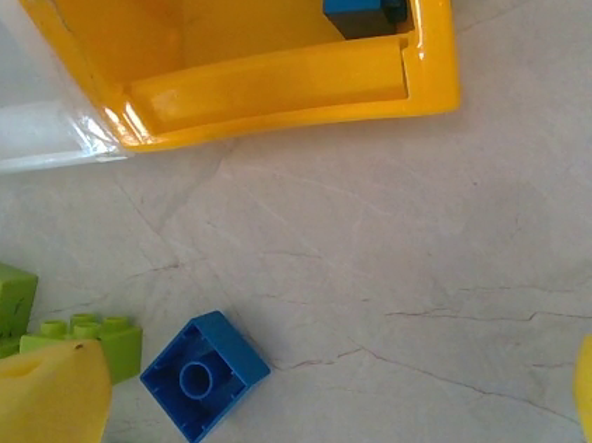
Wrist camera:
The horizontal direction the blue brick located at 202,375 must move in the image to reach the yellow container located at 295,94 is right.
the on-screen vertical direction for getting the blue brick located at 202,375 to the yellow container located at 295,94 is up
